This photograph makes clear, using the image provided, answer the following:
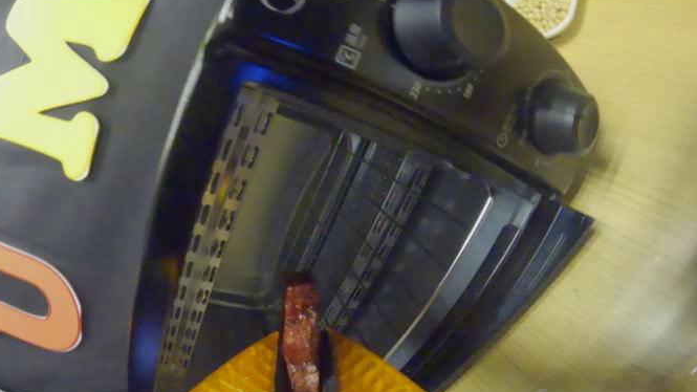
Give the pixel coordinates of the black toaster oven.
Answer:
[358, 133]

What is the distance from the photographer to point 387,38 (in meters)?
0.088

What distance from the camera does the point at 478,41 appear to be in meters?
0.085

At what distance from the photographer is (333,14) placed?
80mm

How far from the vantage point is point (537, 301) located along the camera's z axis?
16.3cm

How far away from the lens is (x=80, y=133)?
385mm

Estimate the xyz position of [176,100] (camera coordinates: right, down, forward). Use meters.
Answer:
(-0.244, -0.162, 0.426)

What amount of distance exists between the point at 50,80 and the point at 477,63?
58.2cm

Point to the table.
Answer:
(673, 133)

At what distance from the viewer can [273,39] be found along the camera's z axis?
0.253ft

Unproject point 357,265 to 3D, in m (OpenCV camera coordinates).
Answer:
(0.008, 0.060, 0.251)

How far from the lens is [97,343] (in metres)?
0.446

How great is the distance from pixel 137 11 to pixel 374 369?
574 millimetres

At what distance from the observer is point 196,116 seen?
8.0 centimetres

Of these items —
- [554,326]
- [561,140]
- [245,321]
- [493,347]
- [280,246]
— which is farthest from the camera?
[280,246]

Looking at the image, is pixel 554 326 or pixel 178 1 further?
pixel 178 1

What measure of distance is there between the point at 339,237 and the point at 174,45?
0.400 metres

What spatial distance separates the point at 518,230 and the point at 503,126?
0.224 feet

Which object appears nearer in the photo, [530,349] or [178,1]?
[530,349]
